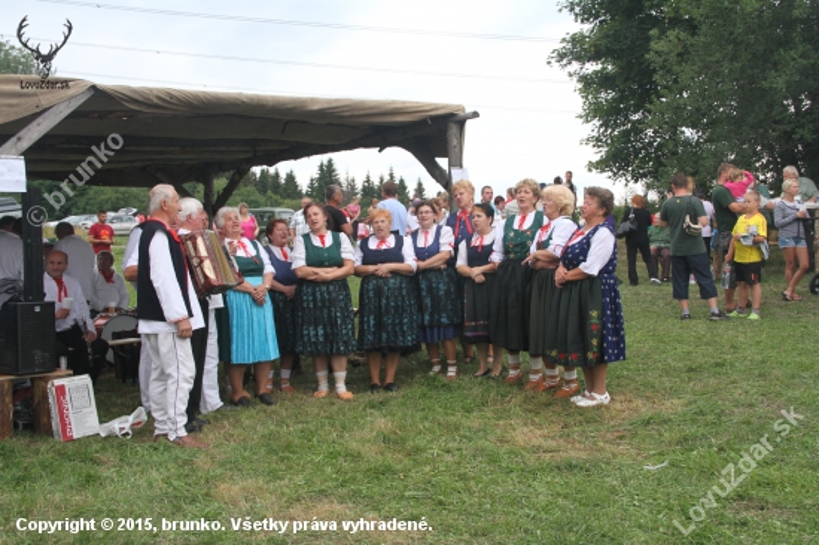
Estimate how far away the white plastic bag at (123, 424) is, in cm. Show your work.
Edge pixels: (100, 436), (147, 415)
Real span ≈ 35.7 cm
Span in pixels = √((147 − 100)² + (436 − 415)²) = 51 px
Focal length ≈ 750 px
Distance = focal length × real span ÷ span in pixels = 750 × 35.7 ÷ 51 = 525.0 cm
